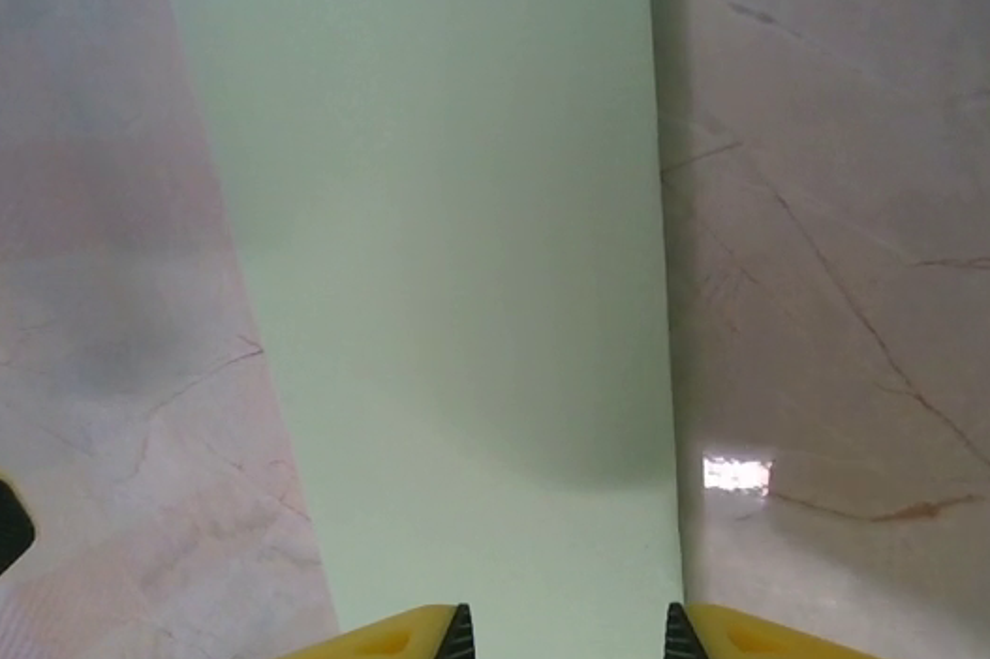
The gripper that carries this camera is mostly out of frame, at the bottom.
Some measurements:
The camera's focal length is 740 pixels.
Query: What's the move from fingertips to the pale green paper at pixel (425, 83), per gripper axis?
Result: The pale green paper at pixel (425, 83) is 0.021m to the left, 0.062m up and 0.045m forward.
